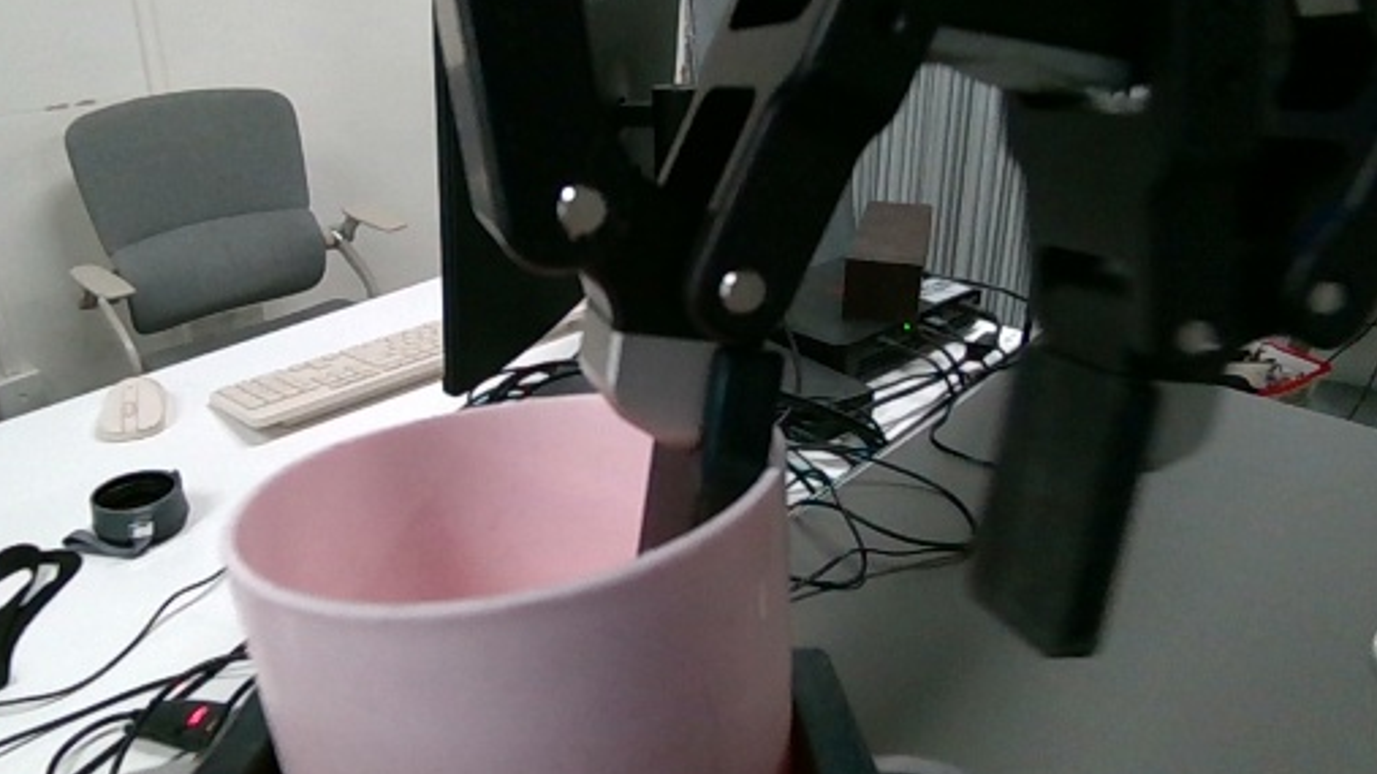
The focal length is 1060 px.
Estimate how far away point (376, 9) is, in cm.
245.7
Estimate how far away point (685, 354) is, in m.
0.13
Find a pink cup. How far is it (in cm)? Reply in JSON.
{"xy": [528, 718], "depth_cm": 10.2}
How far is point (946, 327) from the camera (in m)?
1.17
